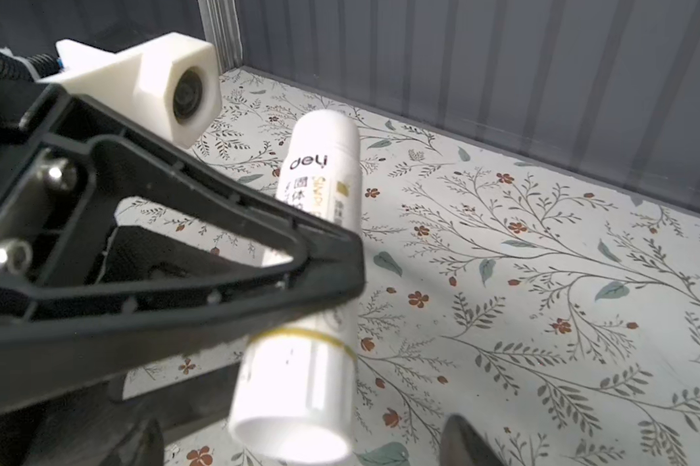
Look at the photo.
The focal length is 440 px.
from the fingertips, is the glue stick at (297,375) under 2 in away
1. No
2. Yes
2
